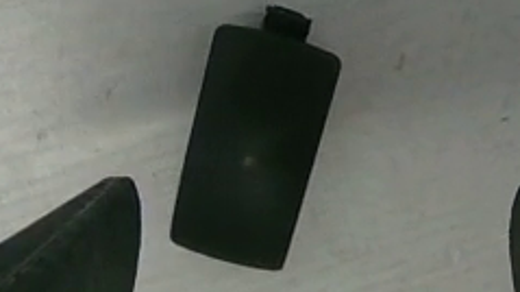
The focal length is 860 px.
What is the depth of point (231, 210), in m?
0.18
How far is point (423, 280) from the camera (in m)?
0.21
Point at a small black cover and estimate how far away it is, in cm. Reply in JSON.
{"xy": [260, 144], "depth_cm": 17.9}
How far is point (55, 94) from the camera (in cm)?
18.3
